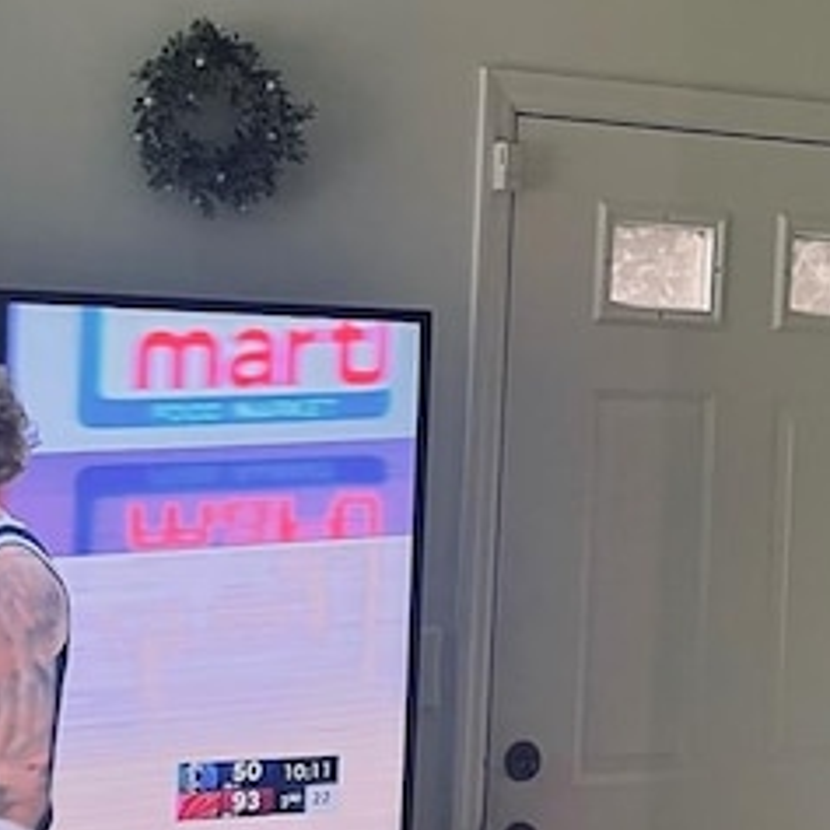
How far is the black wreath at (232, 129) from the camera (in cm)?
317.4
